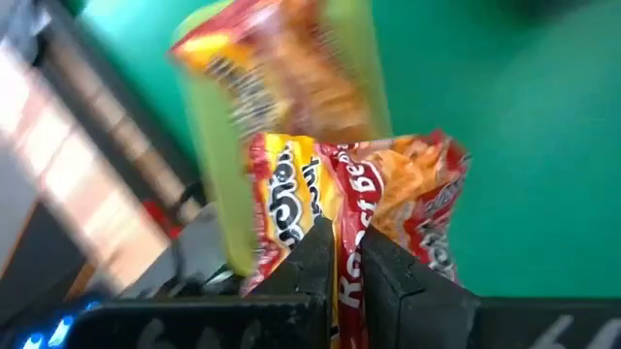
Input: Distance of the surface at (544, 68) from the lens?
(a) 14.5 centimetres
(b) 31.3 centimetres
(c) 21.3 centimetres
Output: c
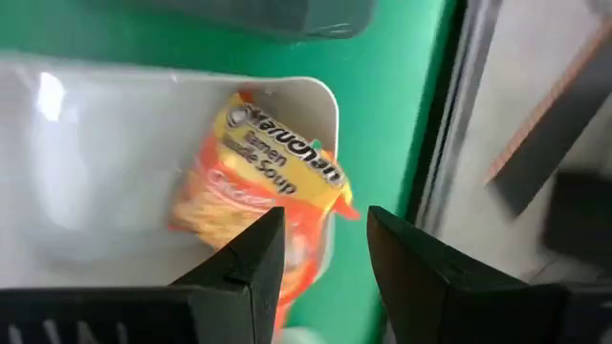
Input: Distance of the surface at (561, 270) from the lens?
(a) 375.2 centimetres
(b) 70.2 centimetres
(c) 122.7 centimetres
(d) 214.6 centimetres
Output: d
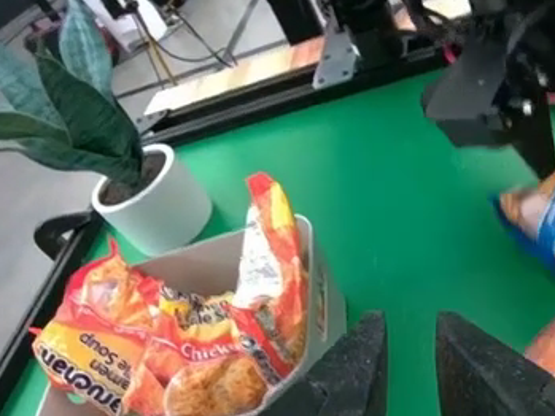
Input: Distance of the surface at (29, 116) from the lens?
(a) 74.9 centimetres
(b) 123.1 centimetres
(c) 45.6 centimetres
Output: c
